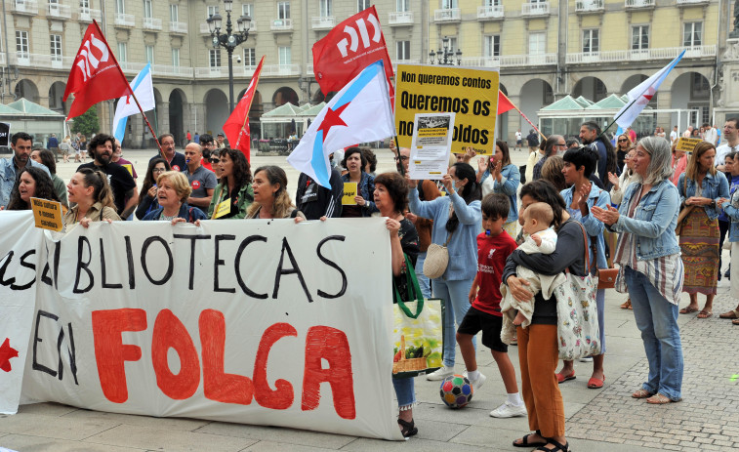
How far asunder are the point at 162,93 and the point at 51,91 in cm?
730

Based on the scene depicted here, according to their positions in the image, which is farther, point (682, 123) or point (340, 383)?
point (682, 123)

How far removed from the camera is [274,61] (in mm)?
57188

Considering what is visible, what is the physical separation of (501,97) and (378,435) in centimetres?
548

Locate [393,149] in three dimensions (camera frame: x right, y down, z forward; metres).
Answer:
(0.18, -0.57, 6.19)

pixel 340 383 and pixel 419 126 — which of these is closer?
pixel 340 383

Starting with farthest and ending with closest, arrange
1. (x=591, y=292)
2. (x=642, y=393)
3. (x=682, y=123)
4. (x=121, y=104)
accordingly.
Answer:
1. (x=682, y=123)
2. (x=121, y=104)
3. (x=642, y=393)
4. (x=591, y=292)

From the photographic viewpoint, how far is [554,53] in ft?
167

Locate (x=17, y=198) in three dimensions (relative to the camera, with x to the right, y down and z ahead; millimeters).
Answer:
(-2663, -207, 6258)

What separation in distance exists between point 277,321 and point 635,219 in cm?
236

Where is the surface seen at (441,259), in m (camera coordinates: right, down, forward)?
(0.49, 0.23, 5.66)

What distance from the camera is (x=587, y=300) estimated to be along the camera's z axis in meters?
4.54

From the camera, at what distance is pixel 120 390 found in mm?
5332

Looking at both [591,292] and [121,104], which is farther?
[121,104]

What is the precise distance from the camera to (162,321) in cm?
523

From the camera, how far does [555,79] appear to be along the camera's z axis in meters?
50.8

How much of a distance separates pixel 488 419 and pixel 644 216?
163 centimetres

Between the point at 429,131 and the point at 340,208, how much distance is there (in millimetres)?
1592

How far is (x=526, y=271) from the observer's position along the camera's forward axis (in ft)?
14.7

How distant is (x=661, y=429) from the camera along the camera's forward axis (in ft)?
16.1

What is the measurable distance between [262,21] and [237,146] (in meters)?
50.1

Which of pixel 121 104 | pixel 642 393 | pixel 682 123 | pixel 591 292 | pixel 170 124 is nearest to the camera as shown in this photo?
pixel 591 292

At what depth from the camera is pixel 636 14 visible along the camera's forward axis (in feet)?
160
